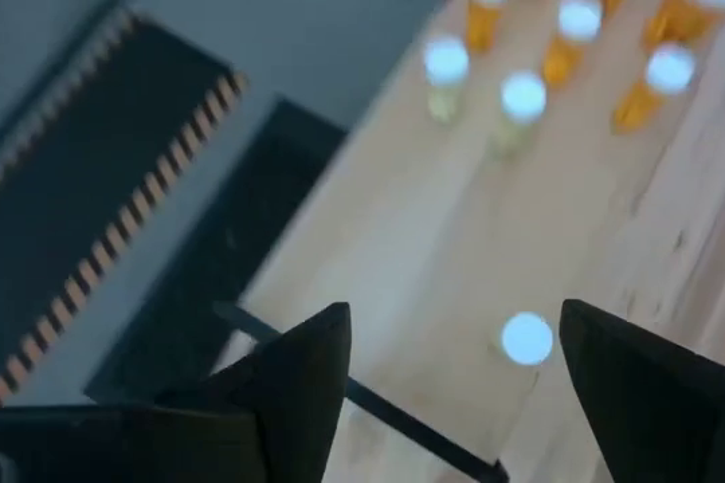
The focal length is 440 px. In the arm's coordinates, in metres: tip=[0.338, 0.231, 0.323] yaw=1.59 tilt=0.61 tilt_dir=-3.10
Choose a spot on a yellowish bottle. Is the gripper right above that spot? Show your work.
Yellowish bottle: at (670, 71)
Going straight down, the gripper lands at: (438, 346)
Error right in the image ≈ 0.142 m
Error up in the image ≈ 0.159 m
Image right, in the arm's axes = (cos(yaw), sin(yaw)) = (cos(1.59), sin(1.59)) = (-0.019, 1.000)
Image up, in the arm's axes = (-sin(yaw), cos(yaw)) = (-1.000, -0.019)
Move = error right * image right + error up * image up = 0.142 * (-0.019, 1.000) + 0.159 * (-1.000, -0.019) = (-0.162, 0.139) m
New position = tip + move = (0.338, 0.231) + (-0.162, 0.139) = (0.176, 0.370) m
Distance to move = sqrt((-0.162)^2 + 0.139^2) = 0.213 m
Lined up (within 0.02 m)? 0.213 >= 0.02, so no
